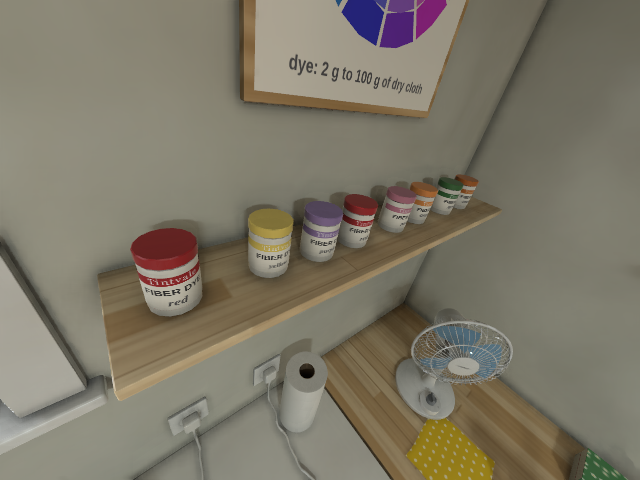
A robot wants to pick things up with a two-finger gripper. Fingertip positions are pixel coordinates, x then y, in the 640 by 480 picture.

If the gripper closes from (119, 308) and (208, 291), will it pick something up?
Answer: No

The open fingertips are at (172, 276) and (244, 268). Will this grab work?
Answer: No

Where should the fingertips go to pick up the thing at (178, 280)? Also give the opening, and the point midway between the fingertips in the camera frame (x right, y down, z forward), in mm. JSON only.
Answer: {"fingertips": [[124, 274], [208, 257]], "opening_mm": 83, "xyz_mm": [-170, 29, 287]}

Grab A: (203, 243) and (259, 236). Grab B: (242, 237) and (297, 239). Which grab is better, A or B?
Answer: B

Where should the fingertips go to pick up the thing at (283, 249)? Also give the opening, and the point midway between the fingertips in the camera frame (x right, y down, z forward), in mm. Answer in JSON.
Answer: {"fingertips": [[241, 235], [298, 239]], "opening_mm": 81, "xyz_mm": [-71, -3, 366]}

